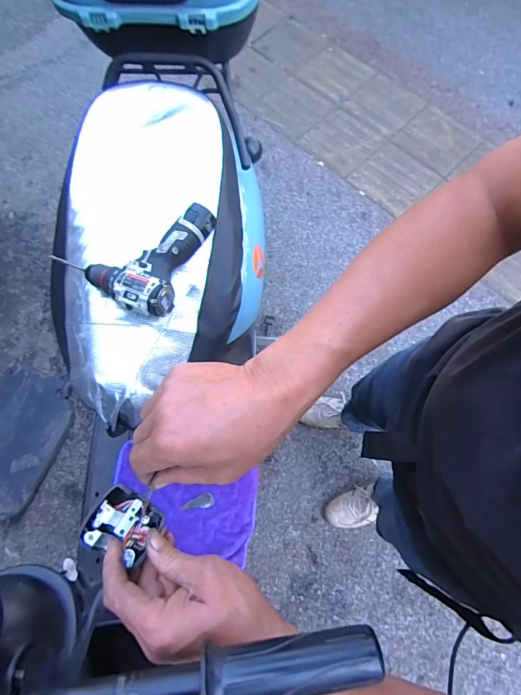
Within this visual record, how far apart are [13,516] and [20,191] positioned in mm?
1329

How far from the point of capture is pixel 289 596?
114.0cm

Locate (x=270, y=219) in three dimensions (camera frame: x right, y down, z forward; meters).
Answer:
(0.042, -0.532, 1.606)

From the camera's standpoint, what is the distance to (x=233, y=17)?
0.685m

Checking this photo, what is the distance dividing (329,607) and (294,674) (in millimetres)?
1065

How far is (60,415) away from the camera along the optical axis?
1.309m

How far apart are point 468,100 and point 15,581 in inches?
94.52

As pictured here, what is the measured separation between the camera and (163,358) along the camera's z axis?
629 millimetres

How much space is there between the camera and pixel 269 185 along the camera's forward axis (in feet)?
5.517

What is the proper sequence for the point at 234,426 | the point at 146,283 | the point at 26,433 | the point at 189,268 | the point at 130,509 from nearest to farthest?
the point at 234,426 < the point at 130,509 < the point at 146,283 < the point at 189,268 < the point at 26,433

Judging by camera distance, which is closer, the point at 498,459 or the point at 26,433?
the point at 498,459

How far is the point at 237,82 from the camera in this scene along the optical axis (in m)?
1.942

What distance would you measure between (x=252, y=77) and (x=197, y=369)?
7.054 feet

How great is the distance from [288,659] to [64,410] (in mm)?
1267

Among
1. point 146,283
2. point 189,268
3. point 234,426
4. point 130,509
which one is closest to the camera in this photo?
point 234,426

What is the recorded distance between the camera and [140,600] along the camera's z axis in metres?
0.283

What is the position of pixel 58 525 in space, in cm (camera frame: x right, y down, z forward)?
(-62.7, 55.3, 119.7)

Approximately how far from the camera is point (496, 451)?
276 millimetres

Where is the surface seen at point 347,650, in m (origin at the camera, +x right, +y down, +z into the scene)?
(0.056, 0.197, 0.251)

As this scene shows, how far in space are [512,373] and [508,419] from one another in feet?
0.140

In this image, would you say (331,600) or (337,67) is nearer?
(331,600)

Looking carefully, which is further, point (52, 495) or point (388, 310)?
point (52, 495)

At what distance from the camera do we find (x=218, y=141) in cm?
75.6
